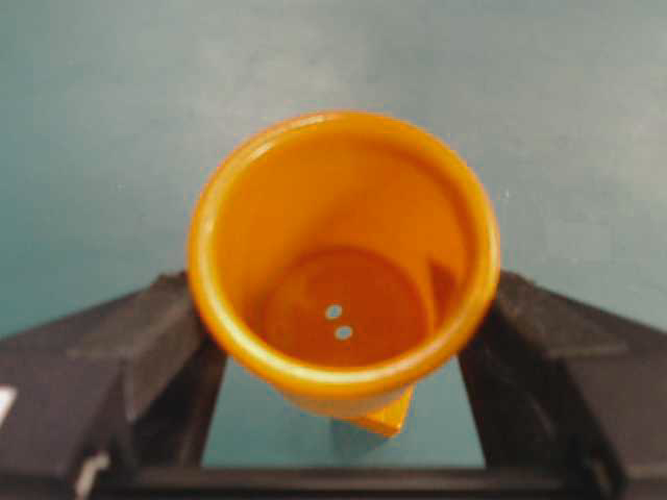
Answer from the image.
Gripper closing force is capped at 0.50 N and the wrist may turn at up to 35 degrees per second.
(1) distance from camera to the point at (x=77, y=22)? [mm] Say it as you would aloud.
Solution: Three hundred eight millimetres.
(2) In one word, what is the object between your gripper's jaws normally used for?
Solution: Drinking
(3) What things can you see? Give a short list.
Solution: Orange cup, orange piece beneath it, dark gripper jaws, teal surface
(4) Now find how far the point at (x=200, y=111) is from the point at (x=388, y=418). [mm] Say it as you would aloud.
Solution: One hundred fifty-seven millimetres.
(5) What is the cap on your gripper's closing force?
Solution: 0.50 N
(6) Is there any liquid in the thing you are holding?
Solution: No, it's empty.
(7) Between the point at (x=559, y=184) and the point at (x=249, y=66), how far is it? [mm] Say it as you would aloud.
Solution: One hundred forty-nine millimetres.
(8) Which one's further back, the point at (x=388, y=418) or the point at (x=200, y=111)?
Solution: The point at (x=200, y=111).
